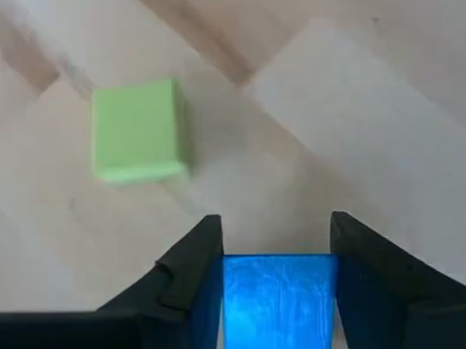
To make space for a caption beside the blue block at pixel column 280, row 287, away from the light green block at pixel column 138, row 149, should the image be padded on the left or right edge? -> right
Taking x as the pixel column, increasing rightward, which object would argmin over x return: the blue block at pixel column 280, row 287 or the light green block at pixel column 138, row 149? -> the light green block
